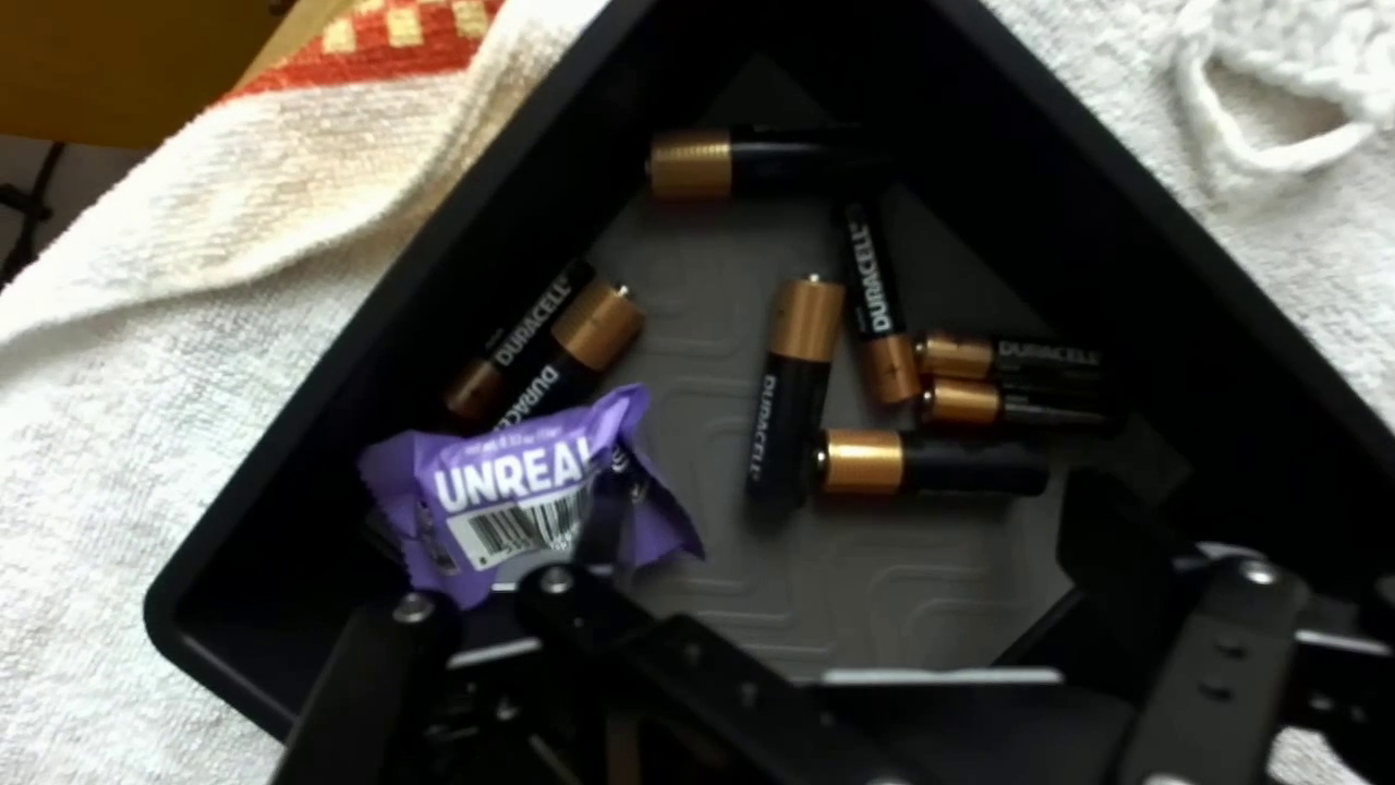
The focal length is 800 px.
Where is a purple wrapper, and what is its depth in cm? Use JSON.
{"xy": [486, 497], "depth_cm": 14.8}
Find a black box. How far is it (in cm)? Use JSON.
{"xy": [912, 67], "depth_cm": 13.4}
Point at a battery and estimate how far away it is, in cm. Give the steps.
Position in the image: (869, 461)
Edges: (814, 462), (1047, 463)
Apparent span = √((1047 − 814)² + (463 − 462)²) = 233 px
Real span ≈ 5.0 cm
Distance = focal length × real span / apparent span = 800 × 5.0 / 233 = 17.2 cm
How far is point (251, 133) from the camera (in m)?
0.161
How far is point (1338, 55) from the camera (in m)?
0.157
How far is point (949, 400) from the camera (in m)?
0.169
